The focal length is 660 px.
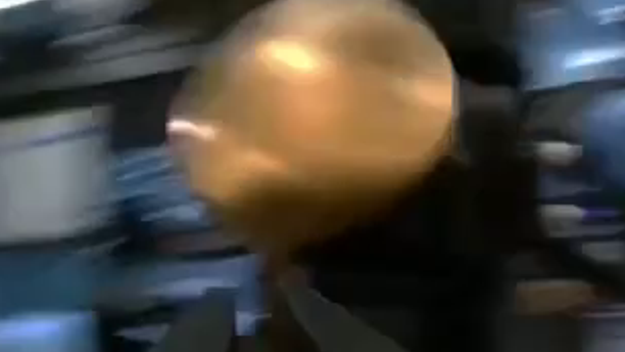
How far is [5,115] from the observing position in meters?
3.96

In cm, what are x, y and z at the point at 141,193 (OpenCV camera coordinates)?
(-103.9, 10.5, 391.6)

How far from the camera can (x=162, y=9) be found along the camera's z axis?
4035 mm

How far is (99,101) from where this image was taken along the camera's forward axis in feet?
12.91

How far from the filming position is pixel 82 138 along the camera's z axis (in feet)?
12.95

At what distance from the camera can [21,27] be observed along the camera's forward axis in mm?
3968

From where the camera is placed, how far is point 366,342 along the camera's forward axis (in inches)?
3.34

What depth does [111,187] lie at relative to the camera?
12.889 feet

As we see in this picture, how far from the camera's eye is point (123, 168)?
3.94 meters

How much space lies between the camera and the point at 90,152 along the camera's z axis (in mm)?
3946

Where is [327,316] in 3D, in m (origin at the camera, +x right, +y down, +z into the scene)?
(0.002, 0.020, 0.094)
